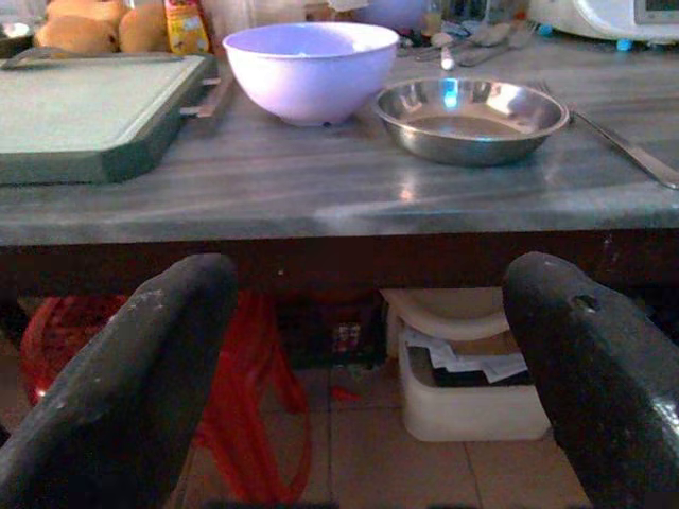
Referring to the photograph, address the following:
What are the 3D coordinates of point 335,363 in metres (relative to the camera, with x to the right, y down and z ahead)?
(-0.021, 0.236, 0.965)

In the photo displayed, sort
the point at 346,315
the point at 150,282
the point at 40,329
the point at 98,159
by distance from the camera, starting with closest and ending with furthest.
the point at 150,282 < the point at 98,159 < the point at 40,329 < the point at 346,315

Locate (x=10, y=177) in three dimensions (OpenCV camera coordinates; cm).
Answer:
(-21.6, -5.2, 27.6)

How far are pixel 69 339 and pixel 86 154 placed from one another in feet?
1.018

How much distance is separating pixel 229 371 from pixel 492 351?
0.458 metres

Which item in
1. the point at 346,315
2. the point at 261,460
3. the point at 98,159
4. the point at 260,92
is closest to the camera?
the point at 98,159

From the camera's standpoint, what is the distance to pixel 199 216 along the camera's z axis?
252 mm

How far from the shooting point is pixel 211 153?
321 millimetres

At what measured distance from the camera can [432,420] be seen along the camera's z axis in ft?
2.650

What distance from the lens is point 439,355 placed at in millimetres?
732

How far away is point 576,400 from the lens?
0.073 metres

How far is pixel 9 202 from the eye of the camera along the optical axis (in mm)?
268

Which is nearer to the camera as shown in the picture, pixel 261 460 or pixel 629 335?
pixel 629 335

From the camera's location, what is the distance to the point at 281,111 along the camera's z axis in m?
0.340

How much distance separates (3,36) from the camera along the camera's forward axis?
562 millimetres

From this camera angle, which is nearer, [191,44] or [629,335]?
[629,335]

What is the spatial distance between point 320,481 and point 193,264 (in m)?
0.827

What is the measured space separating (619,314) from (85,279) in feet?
0.950

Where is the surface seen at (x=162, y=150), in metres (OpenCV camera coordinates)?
(-0.134, -0.079, 0.316)

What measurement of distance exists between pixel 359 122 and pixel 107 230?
0.212 m

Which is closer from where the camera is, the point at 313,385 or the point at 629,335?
the point at 629,335

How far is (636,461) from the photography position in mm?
61

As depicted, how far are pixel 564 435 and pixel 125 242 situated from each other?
250 mm
